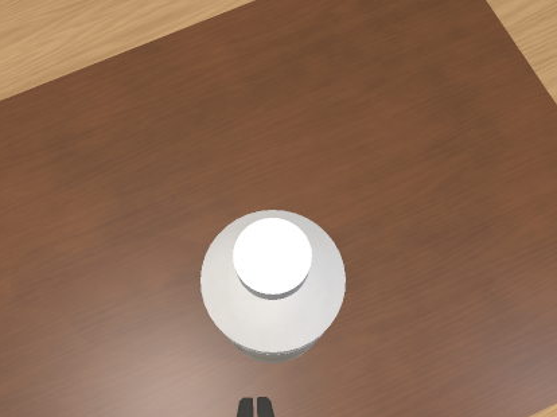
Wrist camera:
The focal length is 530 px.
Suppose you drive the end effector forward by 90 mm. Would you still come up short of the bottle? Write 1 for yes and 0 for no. 0
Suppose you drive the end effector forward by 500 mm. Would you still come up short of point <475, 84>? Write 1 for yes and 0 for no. 0
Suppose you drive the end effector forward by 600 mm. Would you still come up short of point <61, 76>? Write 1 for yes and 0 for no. 0
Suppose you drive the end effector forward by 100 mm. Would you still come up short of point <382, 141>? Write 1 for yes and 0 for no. 1
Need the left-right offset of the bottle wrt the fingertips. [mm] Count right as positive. 8
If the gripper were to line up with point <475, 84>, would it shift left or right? right
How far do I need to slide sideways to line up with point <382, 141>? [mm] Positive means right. 94
